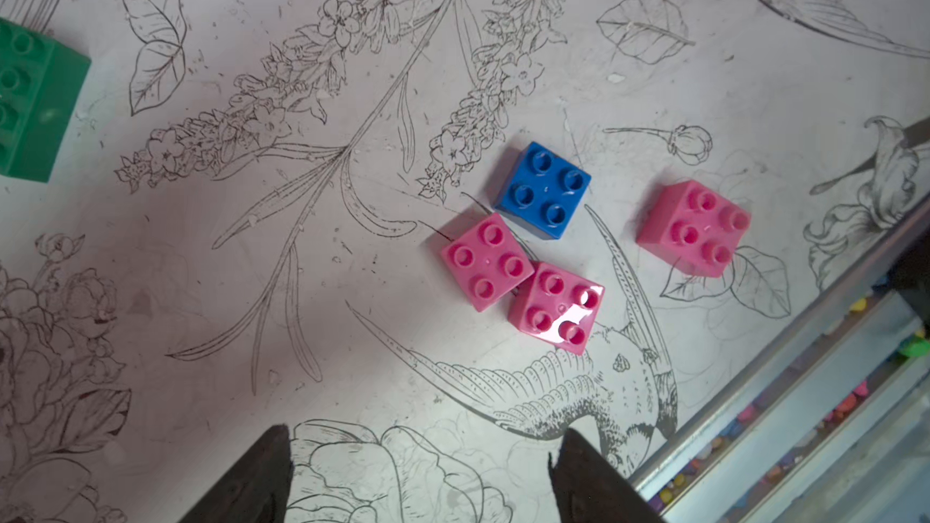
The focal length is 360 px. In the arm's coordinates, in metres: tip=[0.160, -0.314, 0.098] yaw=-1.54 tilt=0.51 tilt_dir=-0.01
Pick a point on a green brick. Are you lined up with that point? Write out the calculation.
Green brick: pixel (13, 103)
Going straight down, the gripper lands at: (421, 359)
Gap right in the picture: about -0.186 m
Gap up in the picture: about 0.114 m
Picture right, in the arm's axes = (cos(yaw), sin(yaw)) = (cos(-1.54), sin(-1.54)) = (0.031, -1.000)
Picture up, in the arm's axes = (-sin(yaw), cos(yaw)) = (1.000, 0.031)
Move = gap right * picture right + gap up * picture up = -0.186 * (0.031, -1.000) + 0.114 * (1.000, 0.031) = (0.108, 0.190) m
New position = tip + move = (0.160, -0.314) + (0.108, 0.190) = (0.268, -0.124) m
Length of the move = sqrt(0.108^2 + 0.190^2) = 0.219 m
Lined up (within 0.02 m)? 0.219 >= 0.02, so no
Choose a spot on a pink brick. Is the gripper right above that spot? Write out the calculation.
Pink brick: pixel (694, 228)
Going straight down, the gripper lands at: (421, 359)
Gap right in the picture: about 0.122 m
Gap up in the picture: about 0.059 m
Picture right, in the arm's axes = (cos(yaw), sin(yaw)) = (cos(-1.54), sin(-1.54)) = (0.031, -1.000)
Picture up, in the arm's axes = (-sin(yaw), cos(yaw)) = (1.000, 0.031)
Move = gap right * picture right + gap up * picture up = 0.122 * (0.031, -1.000) + 0.059 * (1.000, 0.031) = (0.063, -0.120) m
New position = tip + move = (0.160, -0.314) + (0.063, -0.120) = (0.223, -0.434) m
Length of the move = sqrt(0.063^2 + (-0.120)^2) = 0.136 m
Lined up (within 0.02 m)? 0.136 >= 0.02, so no
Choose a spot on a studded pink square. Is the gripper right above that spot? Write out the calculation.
Studded pink square: pixel (555, 309)
Going straight down, the gripper lands at: (421, 359)
Gap right in the picture: about 0.063 m
Gap up in the picture: about 0.025 m
Picture right, in the arm's axes = (cos(yaw), sin(yaw)) = (cos(-1.54), sin(-1.54)) = (0.031, -1.000)
Picture up, in the arm's axes = (-sin(yaw), cos(yaw)) = (1.000, 0.031)
Move = gap right * picture right + gap up * picture up = 0.063 * (0.031, -1.000) + 0.025 * (1.000, 0.031) = (0.027, -0.062) m
New position = tip + move = (0.160, -0.314) + (0.027, -0.062) = (0.187, -0.376) m
Length of the move = sqrt(0.027^2 + (-0.062)^2) = 0.068 m
Lined up (within 0.02 m)? 0.068 >= 0.02, so no
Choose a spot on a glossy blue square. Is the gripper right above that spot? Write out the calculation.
Glossy blue square: pixel (544, 190)
Going straight down, the gripper lands at: (421, 359)
Gap right in the picture: about 0.055 m
Gap up in the picture: about 0.076 m
Picture right, in the arm's axes = (cos(yaw), sin(yaw)) = (cos(-1.54), sin(-1.54)) = (0.031, -1.000)
Picture up, in the arm's axes = (-sin(yaw), cos(yaw)) = (1.000, 0.031)
Move = gap right * picture right + gap up * picture up = 0.055 * (0.031, -1.000) + 0.076 * (1.000, 0.031) = (0.078, -0.053) m
New position = tip + move = (0.160, -0.314) + (0.078, -0.053) = (0.238, -0.367) m
Length of the move = sqrt(0.078^2 + (-0.053)^2) = 0.094 m
Lined up (within 0.02 m)? 0.094 >= 0.02, so no
